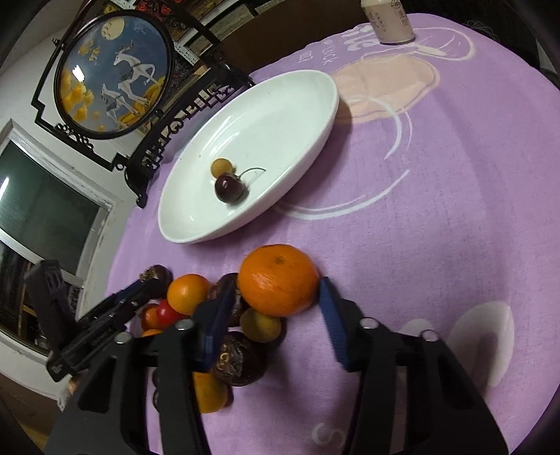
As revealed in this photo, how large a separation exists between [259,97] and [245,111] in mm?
32

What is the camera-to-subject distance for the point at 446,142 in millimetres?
109

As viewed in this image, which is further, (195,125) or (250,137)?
(195,125)

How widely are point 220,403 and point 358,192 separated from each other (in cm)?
17.7

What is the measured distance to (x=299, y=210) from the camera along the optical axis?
0.537 ft

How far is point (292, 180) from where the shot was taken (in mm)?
146

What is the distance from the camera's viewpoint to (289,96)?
242 millimetres

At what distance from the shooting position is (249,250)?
17.5cm

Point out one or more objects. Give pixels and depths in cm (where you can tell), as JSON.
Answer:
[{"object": "large orange", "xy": [278, 280], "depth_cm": 10.6}, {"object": "drink can", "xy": [389, 20]}, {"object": "round painted screen", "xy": [115, 69]}, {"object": "white oval plate", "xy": [280, 115], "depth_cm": 24.4}]

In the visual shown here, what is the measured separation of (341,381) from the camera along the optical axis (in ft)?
0.302

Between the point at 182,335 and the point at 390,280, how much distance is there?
104 millimetres

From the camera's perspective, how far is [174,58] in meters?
0.296

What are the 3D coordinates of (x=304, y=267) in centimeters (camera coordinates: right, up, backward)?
(1.5, -2.1, -11.3)

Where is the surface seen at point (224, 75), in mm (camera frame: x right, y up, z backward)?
(-111, 323, -362)

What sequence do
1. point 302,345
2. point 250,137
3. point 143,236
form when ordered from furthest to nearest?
point 143,236, point 250,137, point 302,345

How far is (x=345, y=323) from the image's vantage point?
7.8 centimetres

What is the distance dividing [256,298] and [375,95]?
0.213m

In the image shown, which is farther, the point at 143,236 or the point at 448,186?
the point at 143,236
